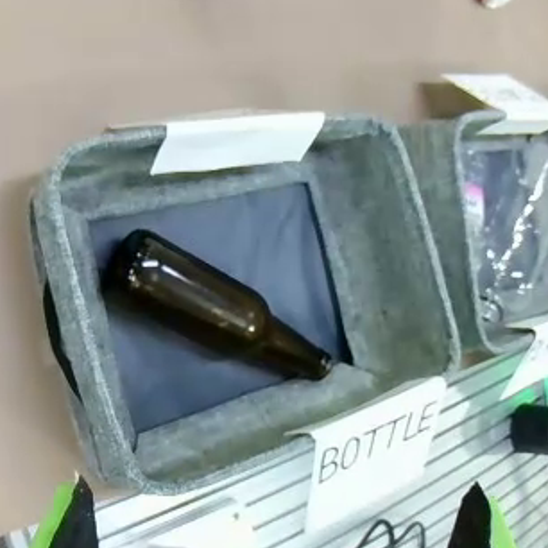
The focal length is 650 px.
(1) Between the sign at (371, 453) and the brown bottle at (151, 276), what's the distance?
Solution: 205 mm
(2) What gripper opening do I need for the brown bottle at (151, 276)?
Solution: 52 mm
